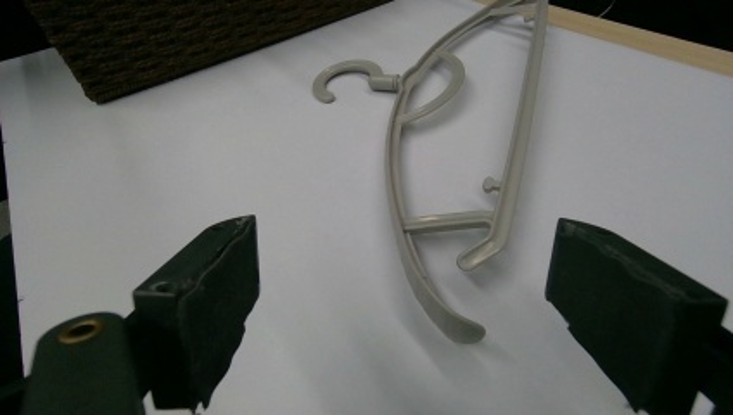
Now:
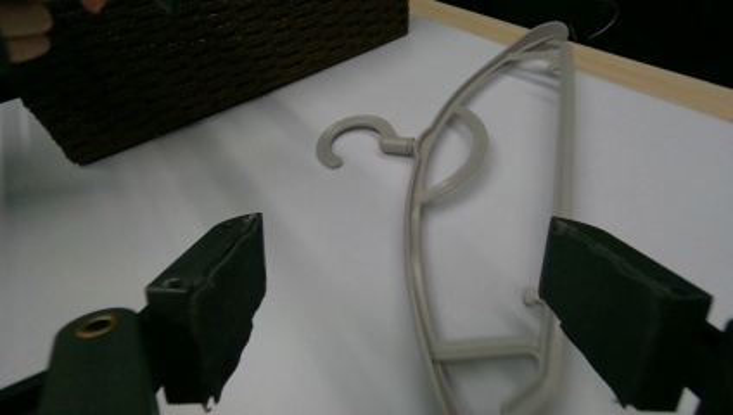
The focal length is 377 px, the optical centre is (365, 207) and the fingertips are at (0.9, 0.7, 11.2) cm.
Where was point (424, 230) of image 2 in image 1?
[404, 146]
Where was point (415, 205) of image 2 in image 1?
[396, 125]
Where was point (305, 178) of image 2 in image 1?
[301, 112]
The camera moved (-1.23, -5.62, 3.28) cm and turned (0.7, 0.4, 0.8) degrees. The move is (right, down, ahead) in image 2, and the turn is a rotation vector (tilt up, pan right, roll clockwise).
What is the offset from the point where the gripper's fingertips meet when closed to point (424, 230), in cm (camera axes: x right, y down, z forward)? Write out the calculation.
Match in image 1: (404, 146)
Lens distortion: small
With the camera's turn undone = (404, 146) rotated by (-0.7, -0.4, -0.8) degrees = (400, 150)
Parallax in y = 150 − 230 = -80 px
Pixels from centre = 150 − 207 = -57 px
Depth = (focal length × move down − pixels from centre × move ahead) / parallax = (377 × (-5.62) − (-57) × 3.28) / (-80) = (-2118.74 − (-186.96)) / (-80) = -1931.78 / (-80) = 24.1 cm
Right of the camera = (x − centre x) × depth / focal length = (424 − 365) × 24.1 / 377 = 3.8 cm
Down from the camera = (y − centre y) × depth / focal length = (230 − 207) × 24.1 / 377 = 1.5 cm
From the fingertips = (right, down, depth) − fingertips = (3.8, 1.5, 24.1) − (0.9, 0.7, 11.2) = (2.9, 0.8, 12.9) cm
Between the fingers? no
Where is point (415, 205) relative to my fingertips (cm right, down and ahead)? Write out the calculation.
Match in image 1: (396, 125)
Lens distortion: small
With the camera's turn undone = (396, 125) rotated by (-0.7, -0.4, -0.8) degrees = (392, 129)
Parallax in y = 129 − 205 = -76 px
Pixels from centre = 129 − 207 = -78 px
Depth = (focal length × move down − pixels from centre × move ahead) / parallax = (377 × (-5.62) − (-78) × 3.28) / (-76) = (-2118.74 − (-255.84)) / (-76) = -1862.9 / (-76) = 24.5 cm
Right of the camera = (x − centre x) × depth / focal length = (415 − 365) × 24.5 / 377 = 3.2 cm
Down from the camera = (y − centre y) × depth / focal length = (205 − 207) × 24.5 / 377 = -0.1 cm
From the fingertips = (right, down, depth) − fingertips = (3.2, -0.1, 24.5) − (0.9, 0.7, 11.2) = (2.3, -0.8, 13.3) cm
Between the fingers? no
